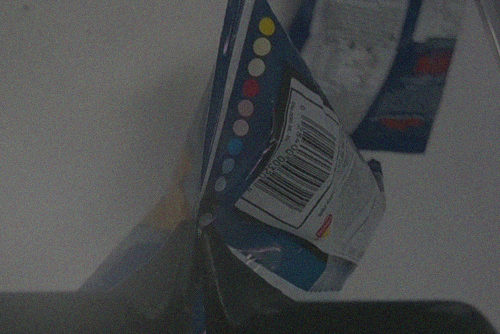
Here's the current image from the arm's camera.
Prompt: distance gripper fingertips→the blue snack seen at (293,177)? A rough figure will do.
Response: 4 cm

